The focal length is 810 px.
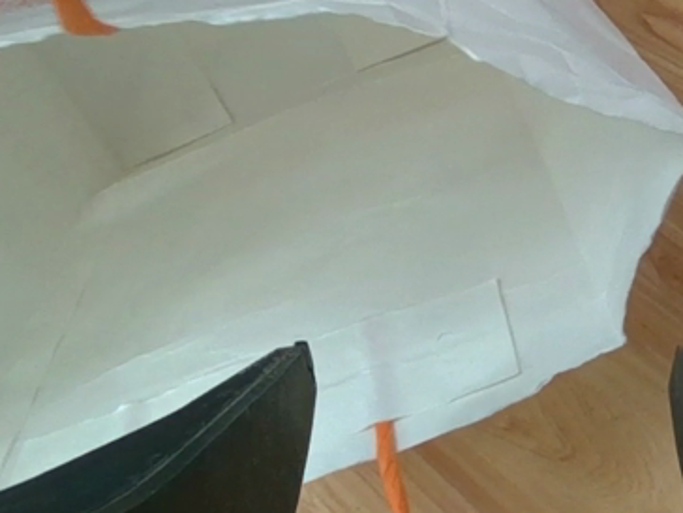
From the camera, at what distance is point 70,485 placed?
92 mm

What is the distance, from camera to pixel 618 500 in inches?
13.41

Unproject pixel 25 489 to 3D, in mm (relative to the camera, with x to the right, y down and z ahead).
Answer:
(-33, 25, 94)

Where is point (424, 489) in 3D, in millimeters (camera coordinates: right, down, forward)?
(39, 107, 371)

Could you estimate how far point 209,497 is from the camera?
0.331 feet

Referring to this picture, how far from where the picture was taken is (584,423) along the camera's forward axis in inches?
13.88

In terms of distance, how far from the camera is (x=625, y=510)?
33.9 cm

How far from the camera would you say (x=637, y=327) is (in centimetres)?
35.3

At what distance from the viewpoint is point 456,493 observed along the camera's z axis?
0.365 metres

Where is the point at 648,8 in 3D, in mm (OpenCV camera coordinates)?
(152, -124, 383)

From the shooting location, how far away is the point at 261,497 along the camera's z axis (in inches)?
4.78

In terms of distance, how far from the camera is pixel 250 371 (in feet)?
0.451
